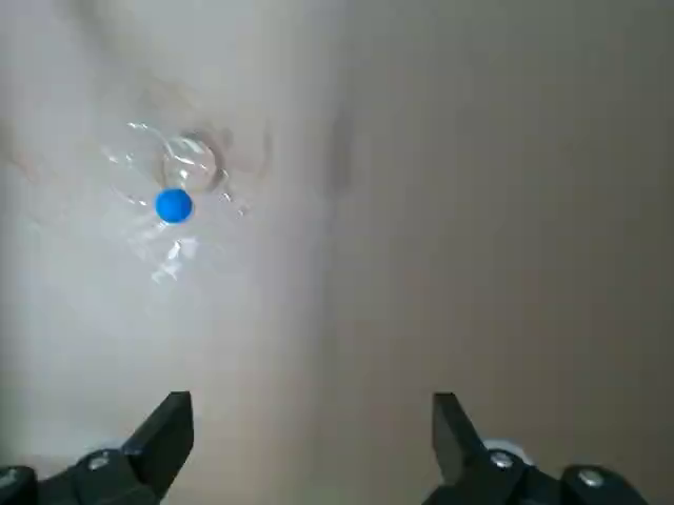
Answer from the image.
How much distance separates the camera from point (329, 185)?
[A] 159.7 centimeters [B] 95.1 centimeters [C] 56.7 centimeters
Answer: [C]
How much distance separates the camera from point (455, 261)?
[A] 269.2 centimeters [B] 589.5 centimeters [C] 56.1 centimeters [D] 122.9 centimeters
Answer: [C]
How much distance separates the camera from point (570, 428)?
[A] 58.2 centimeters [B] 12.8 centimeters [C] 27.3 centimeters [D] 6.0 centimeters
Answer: [A]
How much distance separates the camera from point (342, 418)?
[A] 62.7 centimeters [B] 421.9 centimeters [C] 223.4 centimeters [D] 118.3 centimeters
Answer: [A]
